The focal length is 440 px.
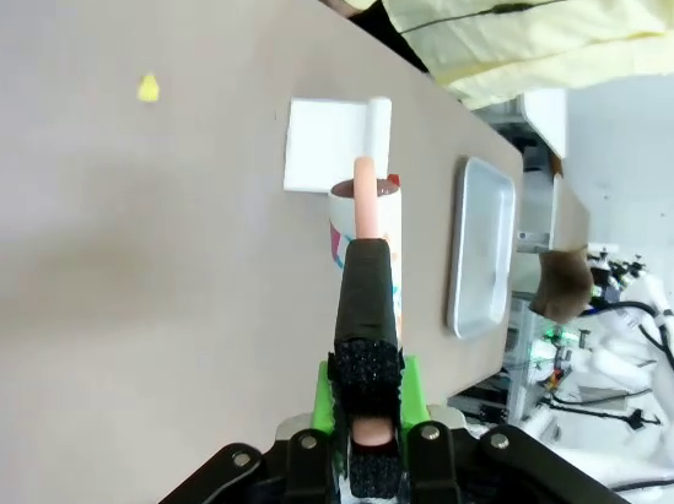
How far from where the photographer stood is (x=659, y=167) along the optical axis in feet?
9.72

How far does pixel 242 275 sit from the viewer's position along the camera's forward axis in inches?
17.72

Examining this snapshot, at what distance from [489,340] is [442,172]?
0.49 meters

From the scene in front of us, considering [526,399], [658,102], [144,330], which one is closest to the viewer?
[144,330]

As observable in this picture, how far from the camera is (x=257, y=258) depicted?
463 mm

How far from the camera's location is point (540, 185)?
3717 millimetres

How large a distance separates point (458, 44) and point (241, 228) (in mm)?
512

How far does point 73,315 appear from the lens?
1.031ft

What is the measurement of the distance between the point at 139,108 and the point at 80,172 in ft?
0.25

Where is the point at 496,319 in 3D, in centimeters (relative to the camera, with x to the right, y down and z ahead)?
(38.6, 16.2, 101.6)

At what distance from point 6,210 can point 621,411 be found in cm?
281.3

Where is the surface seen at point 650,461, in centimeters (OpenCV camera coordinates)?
(67.0, 44.6, 70.6)

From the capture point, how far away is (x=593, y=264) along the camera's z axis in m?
0.94

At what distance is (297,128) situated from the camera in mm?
478

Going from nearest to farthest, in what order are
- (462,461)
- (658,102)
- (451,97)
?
(462,461)
(451,97)
(658,102)

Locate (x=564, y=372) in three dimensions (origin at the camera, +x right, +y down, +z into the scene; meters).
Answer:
(1.167, 0.613, 2.016)

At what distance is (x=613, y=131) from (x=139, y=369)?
13.253ft

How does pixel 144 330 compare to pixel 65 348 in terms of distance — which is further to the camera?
pixel 144 330

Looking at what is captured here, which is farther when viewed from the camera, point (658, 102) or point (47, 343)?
point (658, 102)

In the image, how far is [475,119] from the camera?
868 millimetres

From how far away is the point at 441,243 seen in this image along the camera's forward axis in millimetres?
778

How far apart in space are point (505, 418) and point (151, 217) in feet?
7.23

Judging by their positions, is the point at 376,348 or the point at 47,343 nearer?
the point at 376,348
